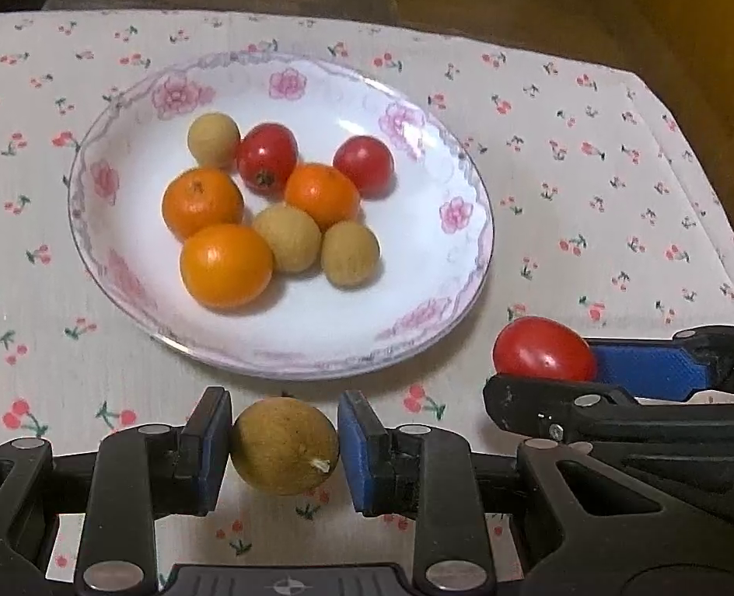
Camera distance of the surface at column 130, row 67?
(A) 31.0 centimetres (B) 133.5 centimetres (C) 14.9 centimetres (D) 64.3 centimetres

A

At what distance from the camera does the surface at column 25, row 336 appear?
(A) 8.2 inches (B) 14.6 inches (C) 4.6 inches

A

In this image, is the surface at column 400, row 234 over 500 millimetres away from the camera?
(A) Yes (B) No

B

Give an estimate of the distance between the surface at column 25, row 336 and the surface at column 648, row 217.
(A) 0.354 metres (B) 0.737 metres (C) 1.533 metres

A

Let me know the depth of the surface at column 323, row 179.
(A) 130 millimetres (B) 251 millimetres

B

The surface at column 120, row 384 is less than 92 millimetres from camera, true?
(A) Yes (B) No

B

